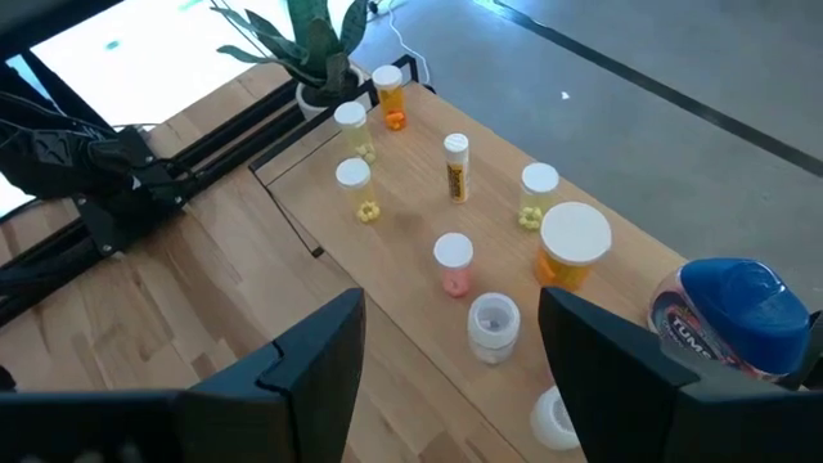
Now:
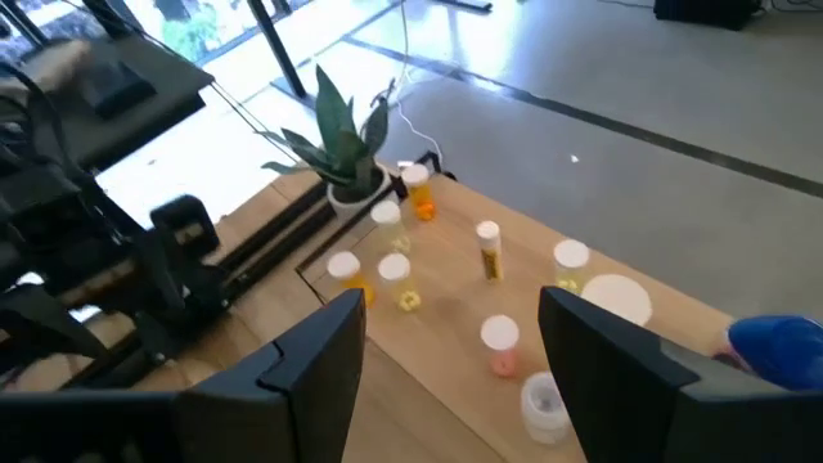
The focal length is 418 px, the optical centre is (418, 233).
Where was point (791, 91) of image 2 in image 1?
[795, 51]
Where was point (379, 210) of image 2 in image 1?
[343, 110]
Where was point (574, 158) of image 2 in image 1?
[564, 95]
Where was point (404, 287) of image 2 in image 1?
[363, 196]
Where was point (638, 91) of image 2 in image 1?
[643, 31]
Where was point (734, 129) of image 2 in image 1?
[730, 84]
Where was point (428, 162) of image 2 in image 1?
[405, 67]
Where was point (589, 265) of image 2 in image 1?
[557, 191]
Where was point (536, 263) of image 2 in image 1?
[504, 185]
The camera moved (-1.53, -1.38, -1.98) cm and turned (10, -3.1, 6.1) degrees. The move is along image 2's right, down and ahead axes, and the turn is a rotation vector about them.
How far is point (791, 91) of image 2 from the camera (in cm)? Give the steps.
Match in image 1: (795, 51)
Lens distortion: small
Corrected for the turn = (795, 51) rotated by (-10, 3.1, -6.1) degrees = (793, 87)
Parallax in y = 87 - 91 = -4 px, too small to triangulate
Depth ≈ 181.4 cm
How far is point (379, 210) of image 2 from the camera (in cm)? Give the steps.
Match in image 1: (343, 110)
Lens distortion: small
Corrected for the turn = (343, 110) rotated by (-10, 3.1, -6.1) degrees = (360, 194)
Parallax in x = 360 - 379 = -19 px
Pixels from centre = 360 - 418 = -58 px
Depth = (focal length * move right - pixels from centre * move ahead) / parallax = (418 * (-1.53) - (-58) * (-1.98)) / (-19) = (-639.54 - 114.84) / (-19) = -754.38 / (-19) = 39.7 cm
